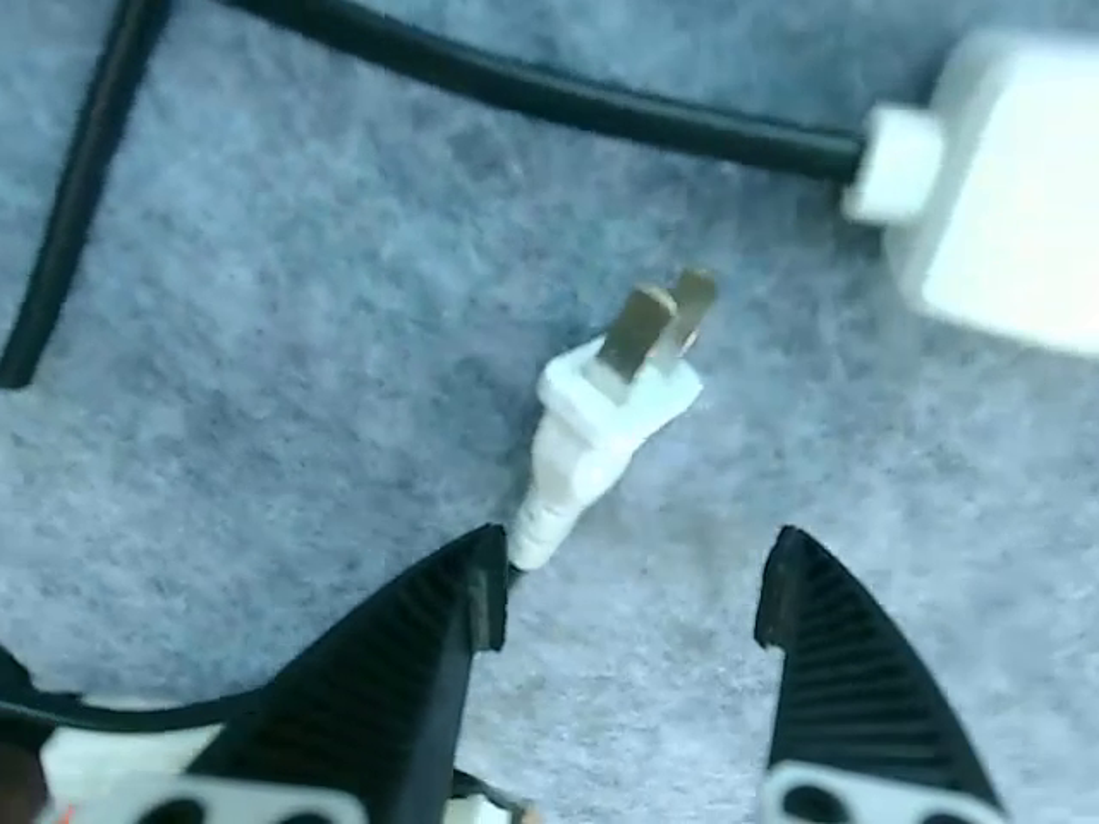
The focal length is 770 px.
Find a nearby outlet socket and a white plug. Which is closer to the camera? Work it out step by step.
Nearby outlet socket: pixel (1015, 187), depth ≈ 7.6 cm
White plug: pixel (610, 414), depth ≈ 10.0 cm
Depths: 7.6 < 10.0
Closer: nearby outlet socket
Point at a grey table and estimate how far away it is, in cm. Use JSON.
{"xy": [309, 395], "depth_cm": 11.9}
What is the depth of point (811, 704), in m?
0.087
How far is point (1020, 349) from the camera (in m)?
0.103
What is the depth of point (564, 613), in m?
0.139
